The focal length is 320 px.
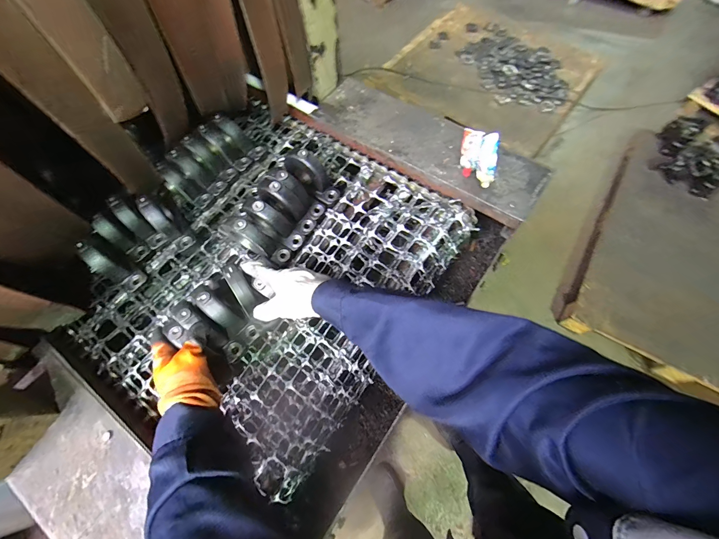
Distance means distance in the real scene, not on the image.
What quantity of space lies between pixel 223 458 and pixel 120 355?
0.999 ft

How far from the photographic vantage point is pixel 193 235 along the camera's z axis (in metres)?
0.621

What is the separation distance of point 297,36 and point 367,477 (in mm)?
1278

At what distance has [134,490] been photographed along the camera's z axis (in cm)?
41.6

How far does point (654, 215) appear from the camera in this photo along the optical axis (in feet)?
3.932

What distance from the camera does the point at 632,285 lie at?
1.257m

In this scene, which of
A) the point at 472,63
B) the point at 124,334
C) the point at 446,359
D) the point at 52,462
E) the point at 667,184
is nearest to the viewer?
the point at 446,359

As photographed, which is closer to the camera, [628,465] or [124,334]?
[628,465]

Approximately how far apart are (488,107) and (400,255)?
1.528m

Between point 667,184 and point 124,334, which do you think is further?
point 667,184

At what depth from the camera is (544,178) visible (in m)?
0.593

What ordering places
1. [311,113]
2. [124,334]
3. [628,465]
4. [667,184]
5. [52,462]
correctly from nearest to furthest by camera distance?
[628,465]
[52,462]
[124,334]
[311,113]
[667,184]

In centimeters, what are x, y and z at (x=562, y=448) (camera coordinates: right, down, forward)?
(14.3, 12.7, 22.4)

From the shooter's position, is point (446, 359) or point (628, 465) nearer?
point (628, 465)

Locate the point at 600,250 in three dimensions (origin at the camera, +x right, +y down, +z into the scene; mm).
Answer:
(997, -80, 1310)

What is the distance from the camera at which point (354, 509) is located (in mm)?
1086

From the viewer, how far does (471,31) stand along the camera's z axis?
2.127 meters

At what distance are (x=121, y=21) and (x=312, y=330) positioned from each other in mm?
480

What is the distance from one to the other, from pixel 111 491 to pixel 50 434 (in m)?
0.126

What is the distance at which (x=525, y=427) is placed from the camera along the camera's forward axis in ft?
0.859

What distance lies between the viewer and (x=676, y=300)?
122.0cm

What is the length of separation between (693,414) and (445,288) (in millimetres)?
516

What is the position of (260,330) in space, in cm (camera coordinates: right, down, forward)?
(-16.4, 10.1, 52.3)
